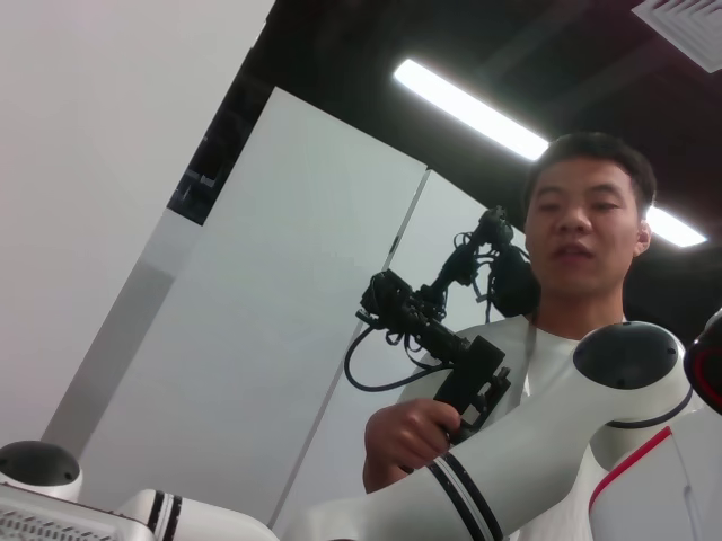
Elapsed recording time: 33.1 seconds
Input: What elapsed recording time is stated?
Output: 33.1 seconds.
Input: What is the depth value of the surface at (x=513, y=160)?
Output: About 415.9 centimetres
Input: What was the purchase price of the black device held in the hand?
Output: The photo does not show its price.
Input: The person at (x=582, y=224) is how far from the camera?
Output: About 87.5 centimetres
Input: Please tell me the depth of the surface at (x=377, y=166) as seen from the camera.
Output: About 146.1 centimetres
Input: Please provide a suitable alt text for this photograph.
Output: A tilted, low-angle view shows a man in a white top holding a black, cabled device behind a white robot arm.
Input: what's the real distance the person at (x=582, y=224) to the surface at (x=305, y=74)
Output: About 370.1 centimetres
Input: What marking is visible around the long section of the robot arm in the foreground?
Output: Dark bands encircle the arm's pale surface.
